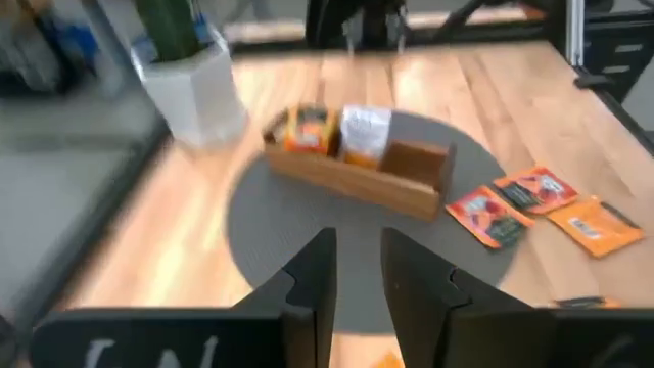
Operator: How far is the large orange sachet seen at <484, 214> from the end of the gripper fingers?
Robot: About 335mm from the large orange sachet seen at <484, 214>.
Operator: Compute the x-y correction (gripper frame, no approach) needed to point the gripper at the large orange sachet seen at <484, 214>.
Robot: The sideways and vertical offset from the gripper's axis to the large orange sachet seen at <484, 214> is 175mm right and 110mm down.
